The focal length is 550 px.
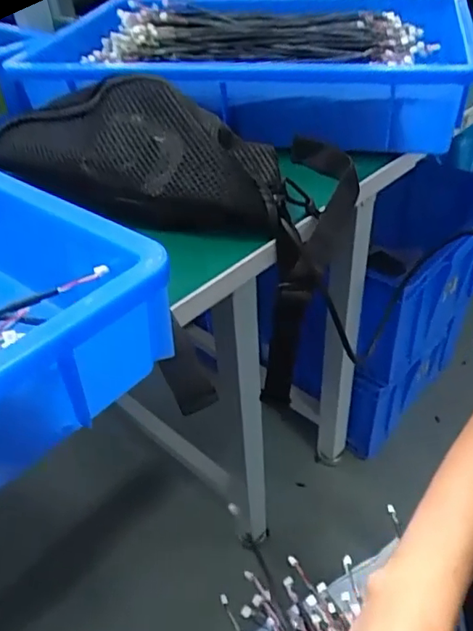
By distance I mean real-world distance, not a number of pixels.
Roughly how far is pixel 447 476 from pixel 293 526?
0.797 metres

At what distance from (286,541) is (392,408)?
32.6 centimetres

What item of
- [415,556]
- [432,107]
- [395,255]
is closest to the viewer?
[415,556]

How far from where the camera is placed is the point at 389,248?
109.0 cm

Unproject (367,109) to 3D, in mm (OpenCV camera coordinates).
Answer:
(111, -174, 473)

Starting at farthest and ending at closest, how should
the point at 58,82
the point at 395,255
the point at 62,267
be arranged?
the point at 395,255 > the point at 58,82 > the point at 62,267

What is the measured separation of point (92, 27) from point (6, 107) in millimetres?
132

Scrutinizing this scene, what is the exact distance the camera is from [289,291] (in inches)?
16.58

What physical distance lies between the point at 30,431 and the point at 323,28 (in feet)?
1.581

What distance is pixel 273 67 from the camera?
0.472m

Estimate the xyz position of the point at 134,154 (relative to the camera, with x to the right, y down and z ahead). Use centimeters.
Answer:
(-7.6, -12.0, 42.0)

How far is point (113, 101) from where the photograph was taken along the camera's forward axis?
0.449 meters

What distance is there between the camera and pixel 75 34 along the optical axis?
631mm

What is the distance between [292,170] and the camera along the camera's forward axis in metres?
0.515

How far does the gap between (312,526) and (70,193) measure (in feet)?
2.790

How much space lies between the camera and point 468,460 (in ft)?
1.059

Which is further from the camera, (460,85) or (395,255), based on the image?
(395,255)

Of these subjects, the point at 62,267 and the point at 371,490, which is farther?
the point at 371,490

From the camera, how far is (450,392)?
125.6 centimetres

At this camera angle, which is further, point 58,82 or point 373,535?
point 373,535

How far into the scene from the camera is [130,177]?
1.367 feet

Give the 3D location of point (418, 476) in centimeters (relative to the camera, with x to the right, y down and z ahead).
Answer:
(37.8, 33.4, 112.9)

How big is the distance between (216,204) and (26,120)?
8.11 inches
